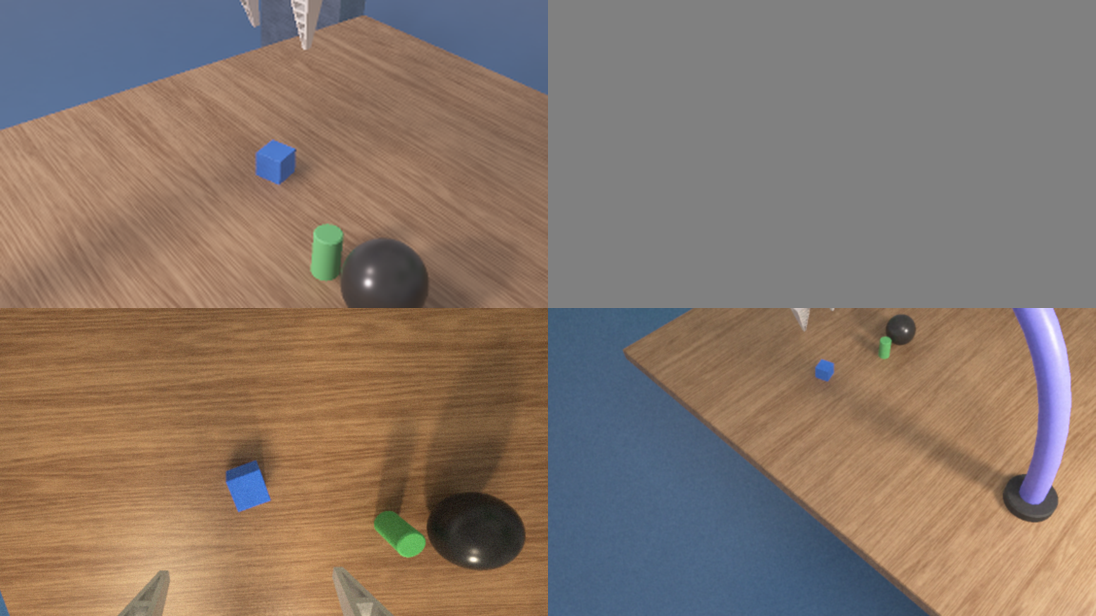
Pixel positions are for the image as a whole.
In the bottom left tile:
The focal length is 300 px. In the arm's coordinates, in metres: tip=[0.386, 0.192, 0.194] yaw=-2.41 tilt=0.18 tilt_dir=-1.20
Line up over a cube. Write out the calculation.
Cube: at (247, 486)
Spot straight below the gripper: (238, 482)
Offset right in the picture ≈ 0.008 m
Offset up in the picture ≈ -0.003 m
Picture right, in the arm's axes = (cos(yaw), sin(yaw)) = (cos(-2.41), sin(-2.41)) = (-0.744, -0.668)
Picture up, in the arm's axes = (-sin(yaw), cos(yaw)) = (0.668, -0.744)
Move = offset right × picture right + offset up × picture up = 0.008 × (-0.744, -0.668) + (-0.003) × (0.668, -0.744) = (-0.008, -0.003) m
New position = tip + move = (0.386, 0.192) + (-0.008, -0.003) = (0.378, 0.189) m
Length of the move = √((-0.008)² + (-0.003)²) = 0.009 m
Lined up already (within 0.02 m)? 0.009 < 0.02, so yes
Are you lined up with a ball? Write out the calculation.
Ball: at (476, 530)
Spot straight below the gripper: (238, 482)
Offset right in the picture ≈ 0.182 m
Offset up in the picture ≈ -0.038 m
Picture right, in the arm's axes = (cos(yaw), sin(yaw)) = (cos(-2.41), sin(-2.41)) = (-0.744, -0.668)
Picture up, in the arm's axes = (-sin(yaw), cos(yaw)) = (0.668, -0.744)
Move = offset right × picture right + offset up × picture up = 0.182 × (-0.744, -0.668) + (-0.038) × (0.668, -0.744) = (-0.161, -0.093) m
New position = tip + move = (0.386, 0.192) + (-0.161, -0.093) = (0.225, 0.099) m
Length of the move = √((-0.161)² + (-0.093)²) = 0.186 m
Lined up (within 0.02 m)? 0.186 ≥ 0.02, so no
